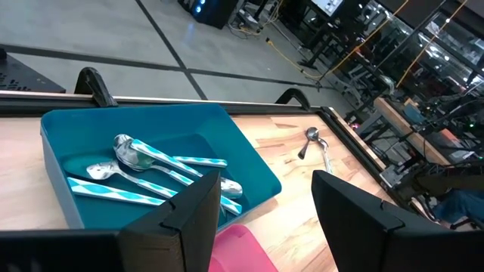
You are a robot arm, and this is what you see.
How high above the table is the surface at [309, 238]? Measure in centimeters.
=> about 0.0 cm
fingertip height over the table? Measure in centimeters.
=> about 22.4 cm
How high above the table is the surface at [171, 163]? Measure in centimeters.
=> about 2.2 cm
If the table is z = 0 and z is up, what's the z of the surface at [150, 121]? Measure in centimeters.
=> about 4.1 cm
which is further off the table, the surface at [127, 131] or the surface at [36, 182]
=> the surface at [127, 131]
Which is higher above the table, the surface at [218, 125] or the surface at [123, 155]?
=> the surface at [218, 125]
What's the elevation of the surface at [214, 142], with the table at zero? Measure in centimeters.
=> about 1.9 cm
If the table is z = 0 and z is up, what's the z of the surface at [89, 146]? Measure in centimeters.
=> about 1.5 cm
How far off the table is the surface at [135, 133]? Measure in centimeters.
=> about 2.5 cm
